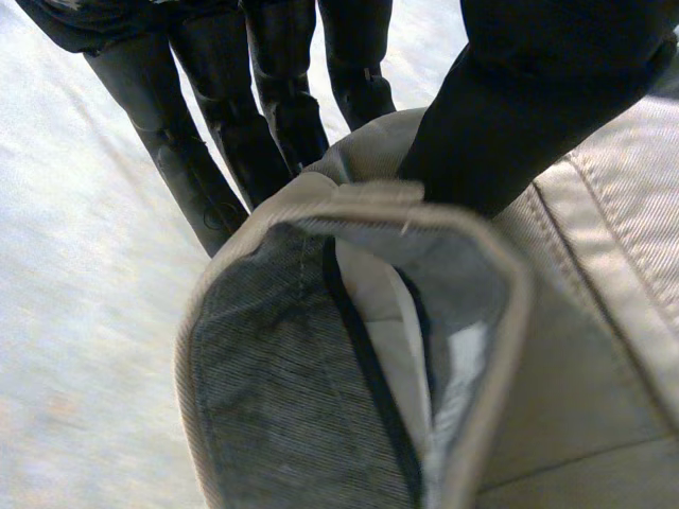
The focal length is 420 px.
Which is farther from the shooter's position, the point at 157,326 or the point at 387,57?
the point at 387,57

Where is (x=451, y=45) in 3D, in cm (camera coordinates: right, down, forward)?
(26.9, -51.7, 100.2)

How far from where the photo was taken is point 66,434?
54.8 cm

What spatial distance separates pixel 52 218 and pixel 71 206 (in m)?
0.032

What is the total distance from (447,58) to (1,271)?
970 millimetres

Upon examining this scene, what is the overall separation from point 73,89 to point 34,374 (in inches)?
18.62

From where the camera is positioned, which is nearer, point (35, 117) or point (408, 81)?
point (35, 117)

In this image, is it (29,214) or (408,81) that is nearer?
(29,214)

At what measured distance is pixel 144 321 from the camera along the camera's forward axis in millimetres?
620

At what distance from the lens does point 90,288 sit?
613 millimetres

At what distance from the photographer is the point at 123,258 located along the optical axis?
2.103 feet

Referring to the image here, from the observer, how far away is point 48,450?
537mm

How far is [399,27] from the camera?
0.973 meters

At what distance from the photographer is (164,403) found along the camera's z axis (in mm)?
592

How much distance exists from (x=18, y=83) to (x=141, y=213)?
0.304 meters

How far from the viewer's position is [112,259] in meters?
0.636

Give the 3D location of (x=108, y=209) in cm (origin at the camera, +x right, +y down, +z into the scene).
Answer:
(-36.8, -7.7, 65.8)
